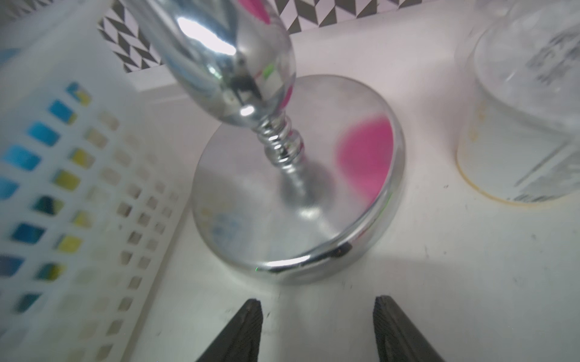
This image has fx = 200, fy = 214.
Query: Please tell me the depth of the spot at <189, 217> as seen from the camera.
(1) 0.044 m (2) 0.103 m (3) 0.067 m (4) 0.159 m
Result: (4)
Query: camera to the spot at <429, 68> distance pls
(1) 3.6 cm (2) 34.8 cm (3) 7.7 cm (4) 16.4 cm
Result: (4)
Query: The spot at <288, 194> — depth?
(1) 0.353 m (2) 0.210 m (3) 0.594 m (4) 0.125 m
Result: (4)
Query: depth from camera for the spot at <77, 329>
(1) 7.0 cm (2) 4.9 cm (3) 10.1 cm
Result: (3)
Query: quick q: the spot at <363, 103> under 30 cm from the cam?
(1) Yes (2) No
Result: (1)
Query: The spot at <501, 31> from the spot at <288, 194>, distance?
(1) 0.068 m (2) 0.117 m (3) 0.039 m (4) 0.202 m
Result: (2)
